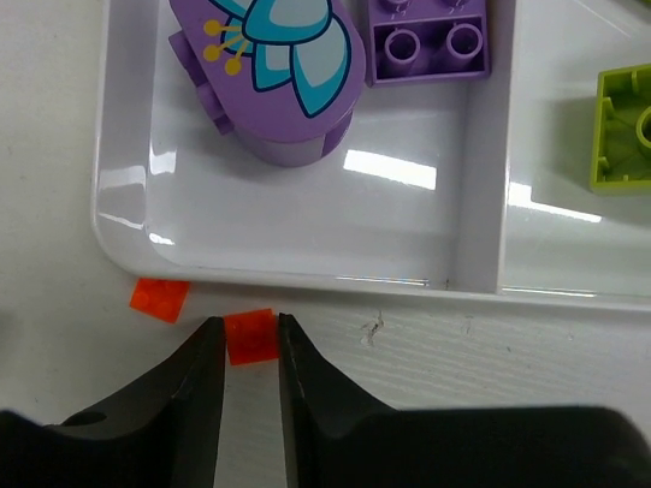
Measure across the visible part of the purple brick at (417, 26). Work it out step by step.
Physical size ≈ 3.2 cm
Edges: (366, 30), (486, 23)
Apparent size = √((486 - 366)² + (30 - 23)²) = 120 px
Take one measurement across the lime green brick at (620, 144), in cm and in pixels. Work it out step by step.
Physical size ≈ 3.3 cm
Edges: (620, 69), (620, 194)
Apparent size = 194 - 69 = 125 px
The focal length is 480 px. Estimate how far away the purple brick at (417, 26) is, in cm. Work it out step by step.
Depth = focal length × physical size / apparent size = 480 × 3.2 / 120 = 12.8 cm
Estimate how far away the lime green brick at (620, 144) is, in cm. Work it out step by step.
Depth = focal length × physical size / apparent size = 480 × 3.3 / 125 = 12.7 cm
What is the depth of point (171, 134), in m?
0.154
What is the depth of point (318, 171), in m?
0.151
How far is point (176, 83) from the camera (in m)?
0.153
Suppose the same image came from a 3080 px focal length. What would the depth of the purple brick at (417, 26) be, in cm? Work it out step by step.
Depth = focal length × physical size / apparent size = 3080 × 3.2 / 120 = 82.1 cm
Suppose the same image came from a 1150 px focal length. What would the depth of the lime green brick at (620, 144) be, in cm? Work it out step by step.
Depth = focal length × physical size / apparent size = 1150 × 3.3 / 125 = 30.4 cm
